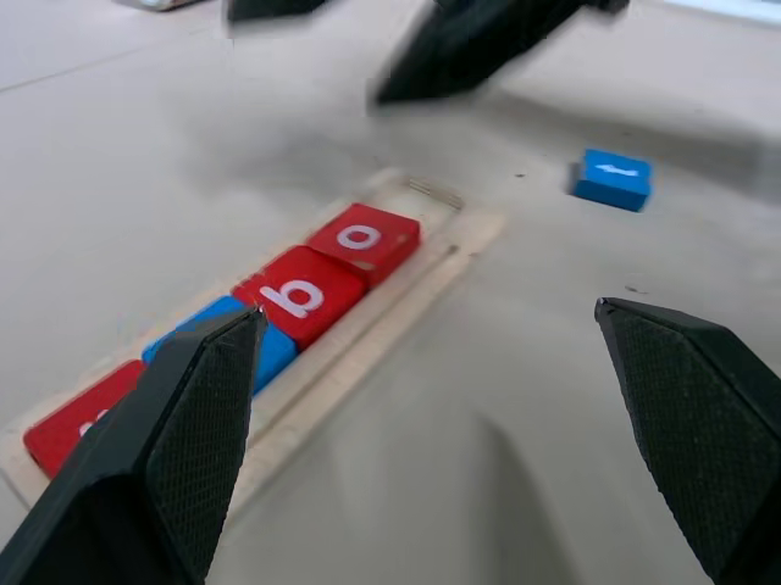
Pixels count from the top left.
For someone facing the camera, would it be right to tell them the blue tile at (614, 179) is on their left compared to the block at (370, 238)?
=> Yes.
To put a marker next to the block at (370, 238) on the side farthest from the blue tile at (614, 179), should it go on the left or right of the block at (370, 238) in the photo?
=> Left.
